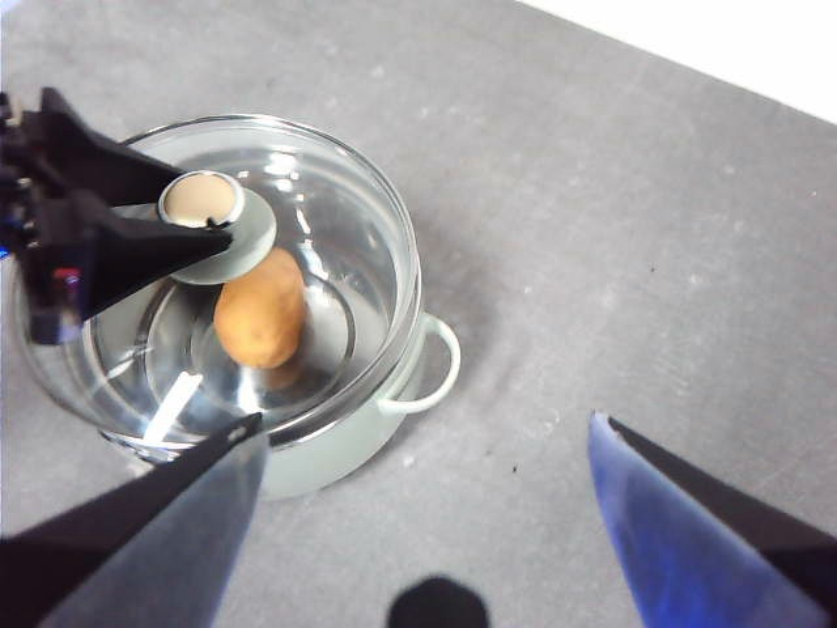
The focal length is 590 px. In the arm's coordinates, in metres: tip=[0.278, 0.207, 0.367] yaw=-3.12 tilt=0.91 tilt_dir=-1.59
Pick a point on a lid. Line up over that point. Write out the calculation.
Lid: pixel (149, 373)
Spot straight below the gripper: (395, 590)
Error right in the picture ≈ -0.181 m
Error up in the picture ≈ 0.128 m
Picture right, in the arm's axes = (cos(yaw), sin(yaw)) = (cos(-3.12), sin(-3.12)) = (-1.000, -0.022)
Picture up, in the arm's axes = (-sin(yaw), cos(yaw)) = (0.022, -1.000)
Move = error right · picture right + error up · picture up = -0.181 · (-1.000, -0.022) + 0.128 · (0.022, -1.000) = (0.184, -0.124) m
New position = tip + move = (0.278, 0.207) + (0.184, -0.124) = (0.462, 0.083) m
Length of the move = √(0.184² + (-0.124)²) = 0.222 m
Lined up to begin with (within 0.02 m)? 0.222 ≥ 0.02, so no
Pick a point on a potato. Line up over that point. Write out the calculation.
Potato: pixel (259, 308)
Spot straight below the gripper: (395, 590)
Error right in the picture ≈ -0.105 m
Error up in the picture ≈ 0.167 m
Picture right, in the arm's axes = (cos(yaw), sin(yaw)) = (cos(-3.12), sin(-3.12)) = (-1.000, -0.022)
Picture up, in the arm's axes = (-sin(yaw), cos(yaw)) = (0.022, -1.000)
Move = error right · picture right + error up · picture up = -0.105 · (-1.000, -0.022) + 0.167 · (0.022, -1.000) = (0.109, -0.165) m
New position = tip + move = (0.278, 0.207) + (0.109, -0.165) = (0.387, 0.042) m
Length of the move = √(0.109² + (-0.165)²) = 0.198 m
Lined up to begin with (within 0.02 m)? 0.198 ≥ 0.02, so no
